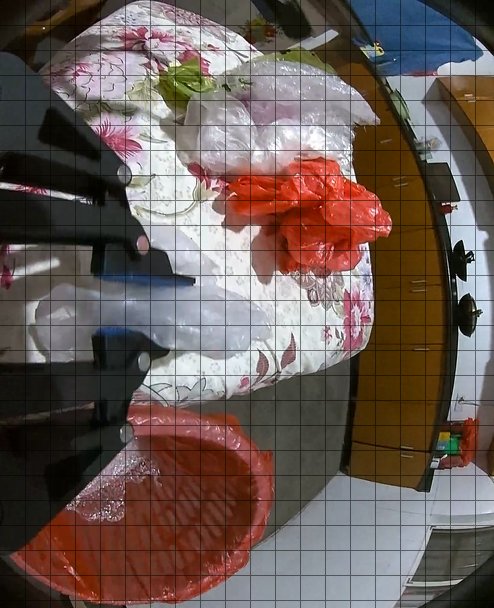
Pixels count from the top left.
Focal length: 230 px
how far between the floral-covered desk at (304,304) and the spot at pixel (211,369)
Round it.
around 5 inches
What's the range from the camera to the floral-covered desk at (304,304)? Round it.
around 9 inches
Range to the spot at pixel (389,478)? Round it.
around 46 inches
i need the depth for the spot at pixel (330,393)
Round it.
around 52 inches
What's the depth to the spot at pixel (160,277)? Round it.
around 3 inches
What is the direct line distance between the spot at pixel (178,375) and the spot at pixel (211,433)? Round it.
around 2 inches
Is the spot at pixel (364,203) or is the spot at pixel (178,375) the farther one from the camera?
the spot at pixel (364,203)
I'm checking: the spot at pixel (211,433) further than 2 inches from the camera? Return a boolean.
true
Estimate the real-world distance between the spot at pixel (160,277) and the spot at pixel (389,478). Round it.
around 81 inches
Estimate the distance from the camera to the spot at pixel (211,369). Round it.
around 6 inches
